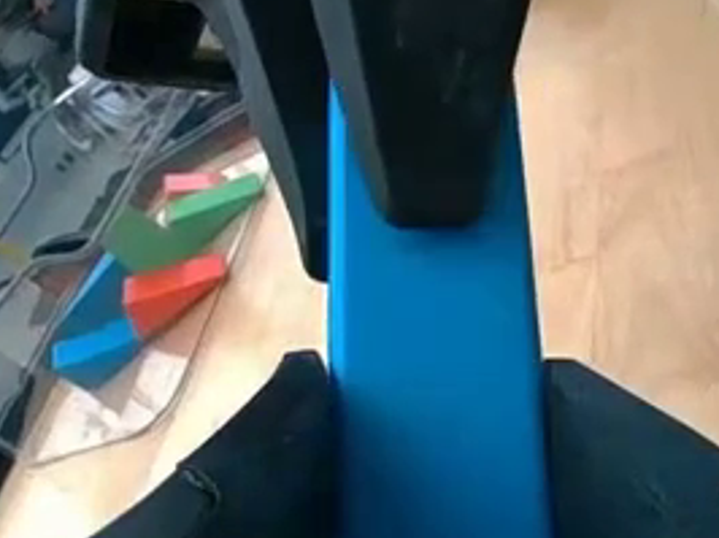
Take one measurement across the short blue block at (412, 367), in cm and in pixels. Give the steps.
Physical size ≈ 2.3 cm
Endpoints: (331, 367), (539, 367)
Apparent size = 539 - 331 = 208 px
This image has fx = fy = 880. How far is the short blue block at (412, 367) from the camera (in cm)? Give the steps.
Distance = focal length · physical size / apparent size = 880 · 2.3 / 208 = 9.7 cm
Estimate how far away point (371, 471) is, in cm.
9.4
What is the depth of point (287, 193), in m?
0.127
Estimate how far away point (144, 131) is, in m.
0.632
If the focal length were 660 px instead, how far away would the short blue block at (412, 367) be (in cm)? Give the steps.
Distance = focal length · physical size / apparent size = 660 · 2.3 / 208 = 7.3 cm
